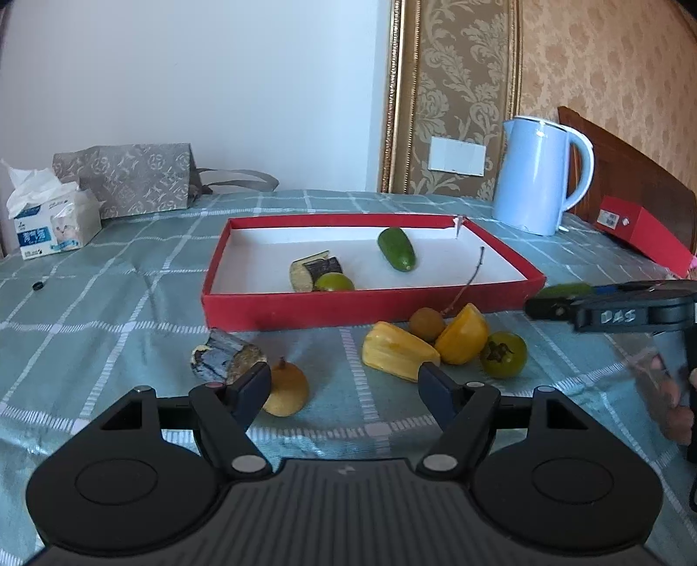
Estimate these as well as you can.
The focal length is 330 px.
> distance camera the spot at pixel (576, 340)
25.2 centimetres
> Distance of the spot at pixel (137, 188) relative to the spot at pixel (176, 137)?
32.3 centimetres
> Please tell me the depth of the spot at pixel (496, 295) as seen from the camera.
26.9 centimetres
